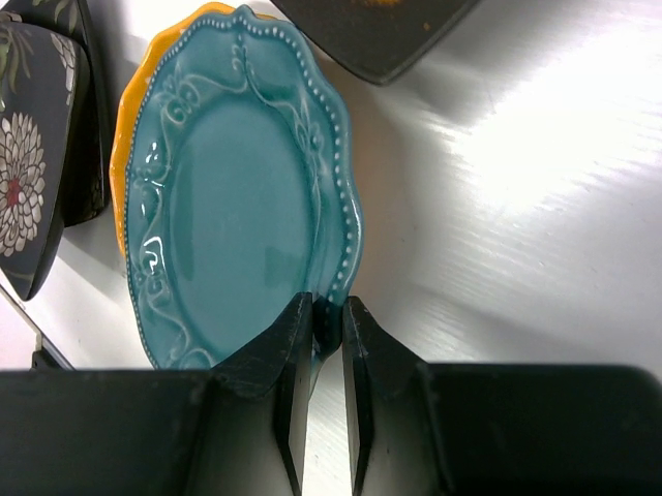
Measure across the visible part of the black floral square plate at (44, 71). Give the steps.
Actual size ≈ 18.6 cm
Opposite edges: (44, 29), (44, 278)
Apparent size = 278 − 29 = 249 px
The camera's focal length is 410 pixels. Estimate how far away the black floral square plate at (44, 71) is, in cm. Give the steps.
Distance from the camera = focal length × actual size ÷ apparent size = 410 × 18.6 ÷ 249 = 30.6 cm
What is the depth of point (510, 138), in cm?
16.0
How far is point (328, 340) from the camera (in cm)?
14.3
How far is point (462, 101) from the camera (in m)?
0.168
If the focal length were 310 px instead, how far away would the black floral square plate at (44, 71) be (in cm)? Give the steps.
Distance from the camera = focal length × actual size ÷ apparent size = 310 × 18.6 ÷ 249 = 23.2 cm
